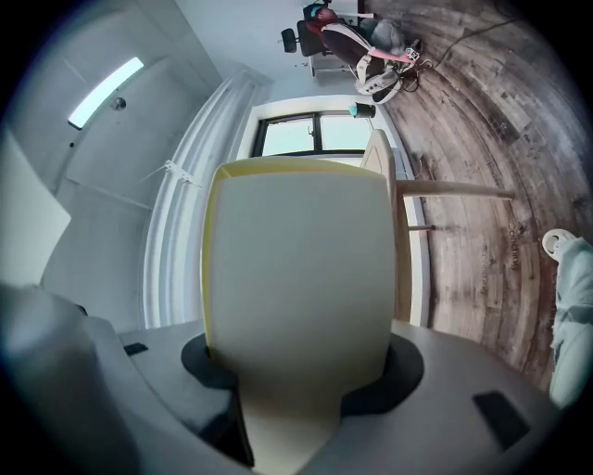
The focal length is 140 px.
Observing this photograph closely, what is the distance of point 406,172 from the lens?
100.0 cm

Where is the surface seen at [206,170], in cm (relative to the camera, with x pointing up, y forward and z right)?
(74.5, 123.6, -98.7)

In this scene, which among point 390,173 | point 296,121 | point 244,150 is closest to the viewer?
point 390,173

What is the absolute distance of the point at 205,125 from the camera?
3.654ft

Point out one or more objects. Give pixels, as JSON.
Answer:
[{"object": "folder", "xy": [297, 270]}]

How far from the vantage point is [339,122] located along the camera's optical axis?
1.616m

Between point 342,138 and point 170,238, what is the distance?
2.186 metres

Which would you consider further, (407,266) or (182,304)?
(182,304)

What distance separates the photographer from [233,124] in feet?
4.988

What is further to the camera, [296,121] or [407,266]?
[296,121]

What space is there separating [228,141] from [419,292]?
2602 millimetres

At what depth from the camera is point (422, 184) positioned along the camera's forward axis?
297 mm

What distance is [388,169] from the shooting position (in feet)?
0.788

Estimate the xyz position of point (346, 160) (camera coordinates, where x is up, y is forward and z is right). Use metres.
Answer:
(0.942, 1.481, 0.572)

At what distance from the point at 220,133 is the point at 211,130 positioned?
0.228 m

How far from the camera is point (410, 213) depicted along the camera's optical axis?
1.038m

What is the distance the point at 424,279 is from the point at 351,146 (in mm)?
1663

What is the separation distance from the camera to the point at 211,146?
1202 mm
